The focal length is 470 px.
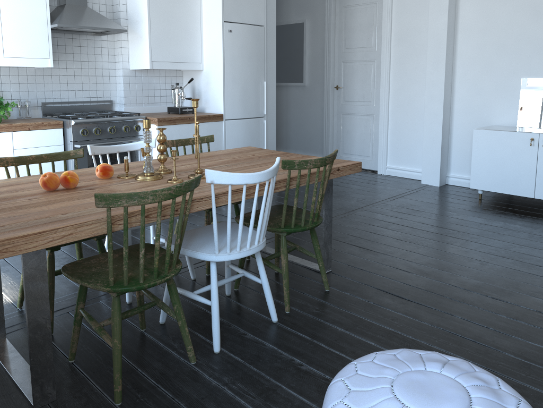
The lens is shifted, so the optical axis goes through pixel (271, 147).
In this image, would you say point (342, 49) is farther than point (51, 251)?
Yes

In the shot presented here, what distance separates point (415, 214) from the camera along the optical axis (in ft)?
14.1

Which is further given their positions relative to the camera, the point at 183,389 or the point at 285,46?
the point at 285,46

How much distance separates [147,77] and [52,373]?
3.57m

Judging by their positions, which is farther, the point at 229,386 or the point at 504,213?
the point at 504,213

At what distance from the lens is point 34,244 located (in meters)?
1.53

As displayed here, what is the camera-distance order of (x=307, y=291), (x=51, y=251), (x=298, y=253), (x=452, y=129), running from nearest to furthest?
(x=51, y=251) → (x=307, y=291) → (x=298, y=253) → (x=452, y=129)

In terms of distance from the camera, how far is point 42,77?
432 centimetres

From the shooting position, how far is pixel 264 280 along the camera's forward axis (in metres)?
2.34

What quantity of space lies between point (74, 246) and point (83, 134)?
984 millimetres

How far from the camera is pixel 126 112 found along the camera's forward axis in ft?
14.7

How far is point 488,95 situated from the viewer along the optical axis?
5.13 meters

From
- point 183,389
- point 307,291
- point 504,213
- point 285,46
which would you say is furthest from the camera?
point 285,46

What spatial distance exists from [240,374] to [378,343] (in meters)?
0.67

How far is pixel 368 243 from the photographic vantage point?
353cm

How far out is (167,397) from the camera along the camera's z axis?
181cm

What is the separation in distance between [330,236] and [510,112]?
3118mm

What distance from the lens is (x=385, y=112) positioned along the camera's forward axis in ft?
19.7

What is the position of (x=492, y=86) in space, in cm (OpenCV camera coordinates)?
(241, -67, 509)

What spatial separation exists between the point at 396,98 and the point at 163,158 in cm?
408

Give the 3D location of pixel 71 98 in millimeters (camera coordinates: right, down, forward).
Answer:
(-1936, -481, 4529)

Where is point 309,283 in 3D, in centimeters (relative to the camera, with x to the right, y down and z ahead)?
(23, 82, 283)

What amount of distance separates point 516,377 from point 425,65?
4241 millimetres
